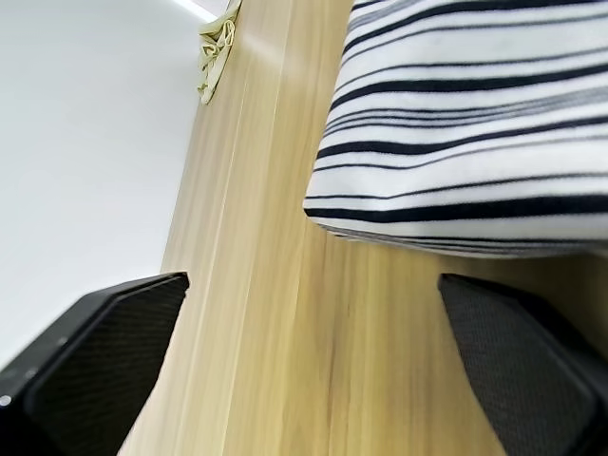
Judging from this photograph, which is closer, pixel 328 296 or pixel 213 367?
pixel 328 296

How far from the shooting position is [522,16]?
7.6 cm

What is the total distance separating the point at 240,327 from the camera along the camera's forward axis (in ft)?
0.762

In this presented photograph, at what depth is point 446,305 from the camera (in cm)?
9.3

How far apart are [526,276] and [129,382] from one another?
4.18 inches

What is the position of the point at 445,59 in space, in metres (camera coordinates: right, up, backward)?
(0.042, 0.058, -0.088)

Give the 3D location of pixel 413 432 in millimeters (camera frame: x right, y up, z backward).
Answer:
(36, -63, -98)

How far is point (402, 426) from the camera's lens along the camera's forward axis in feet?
0.334

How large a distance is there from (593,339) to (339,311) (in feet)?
0.293

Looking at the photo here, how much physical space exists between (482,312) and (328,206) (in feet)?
0.208

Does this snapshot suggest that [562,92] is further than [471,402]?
No

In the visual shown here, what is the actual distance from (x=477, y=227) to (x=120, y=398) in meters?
0.094

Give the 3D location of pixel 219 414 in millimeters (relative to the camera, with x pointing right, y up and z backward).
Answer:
(-71, -133, -230)

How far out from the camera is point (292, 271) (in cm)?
18.4

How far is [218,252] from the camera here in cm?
33.1

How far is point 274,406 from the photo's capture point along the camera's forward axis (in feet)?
0.550

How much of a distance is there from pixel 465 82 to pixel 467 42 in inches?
0.51

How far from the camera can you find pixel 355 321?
0.130m

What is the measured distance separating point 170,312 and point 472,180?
0.294ft

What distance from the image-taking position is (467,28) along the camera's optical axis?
0.085m

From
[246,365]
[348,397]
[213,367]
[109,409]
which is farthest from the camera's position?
[213,367]

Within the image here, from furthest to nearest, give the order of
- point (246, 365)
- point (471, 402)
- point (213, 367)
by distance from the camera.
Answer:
1. point (213, 367)
2. point (246, 365)
3. point (471, 402)

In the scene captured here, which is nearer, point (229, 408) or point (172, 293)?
point (172, 293)
